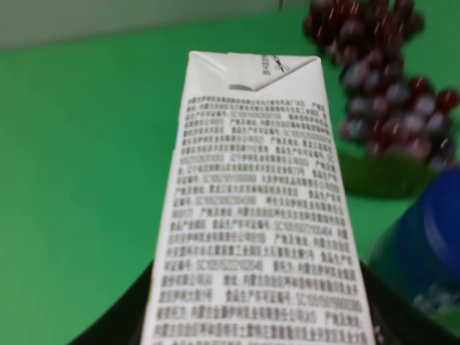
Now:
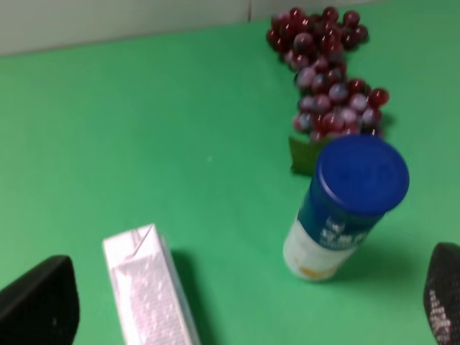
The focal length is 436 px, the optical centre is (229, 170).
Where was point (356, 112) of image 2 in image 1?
[422, 118]
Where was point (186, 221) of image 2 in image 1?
hidden
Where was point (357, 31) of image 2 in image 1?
[412, 17]
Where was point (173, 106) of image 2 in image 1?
hidden
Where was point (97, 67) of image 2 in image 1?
[104, 63]
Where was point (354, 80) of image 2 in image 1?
[416, 78]
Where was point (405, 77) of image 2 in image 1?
out of view
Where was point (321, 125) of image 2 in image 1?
[380, 135]
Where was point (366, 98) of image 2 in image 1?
[433, 100]
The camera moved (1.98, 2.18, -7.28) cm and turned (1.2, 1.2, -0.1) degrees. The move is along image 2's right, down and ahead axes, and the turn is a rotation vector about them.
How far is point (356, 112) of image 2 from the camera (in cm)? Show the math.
Same point in image 1: (422, 118)
Lens distortion: small
Corrected for the turn = (422, 118) rotated by (-1.2, -1.2, 0.1) degrees = (411, 128)
Disparity in x = 411 - 356 = 55 px
Pixels from centre = 411 - 229 = 182 px
Depth = (focal length * move right - pixels from centre * move ahead) / disparity = (436 * 1.98 - 182 * (-7.28)) / 55 = (863.28 - (-1324.96)) / 55 = 2188.24 / 55 = 39.8 cm
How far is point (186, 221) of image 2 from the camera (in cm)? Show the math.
Same point in image 1: hidden, so can't triangulate
Depth ~ 40.4 cm
